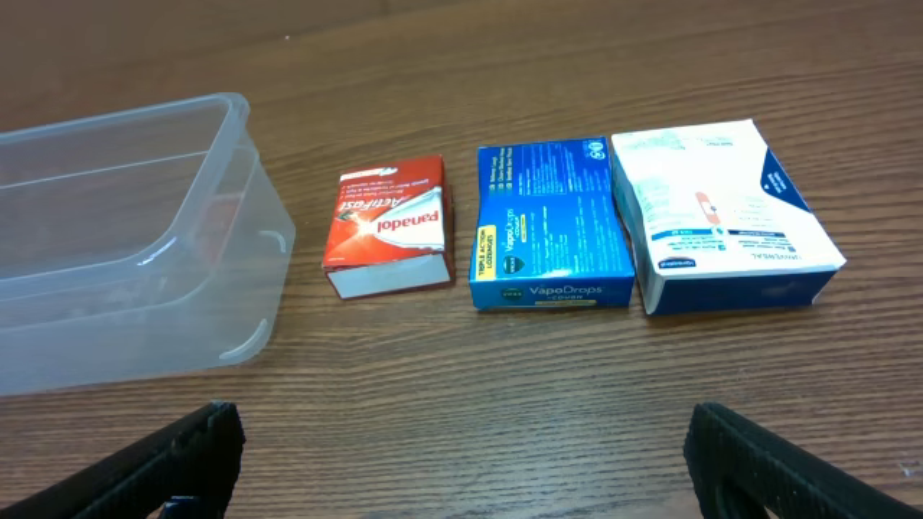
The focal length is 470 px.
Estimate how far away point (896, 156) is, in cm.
28.2
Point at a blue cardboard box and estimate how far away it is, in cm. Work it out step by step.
Position in the image: (550, 254)
Endpoints: (478, 224), (618, 221)
Apparent size = √((618 - 478)² + (224 - 221)²) = 140 px
True size ≈ 7.4 cm
Depth = focal length × true size / apparent size = 470 × 7.4 / 140 = 24.8 cm
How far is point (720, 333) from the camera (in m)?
0.228
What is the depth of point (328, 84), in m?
0.467
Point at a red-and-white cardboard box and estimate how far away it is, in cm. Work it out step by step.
Position in the image: (390, 242)
Endpoints: (328, 237), (450, 218)
Apparent size = √((450 - 328)² + (237 - 218)²) = 123 px
True size ≈ 7.3 cm
Depth = focal length × true size / apparent size = 470 × 7.3 / 123 = 27.9 cm
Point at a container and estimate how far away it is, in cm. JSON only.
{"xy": [142, 180], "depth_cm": 30.5}
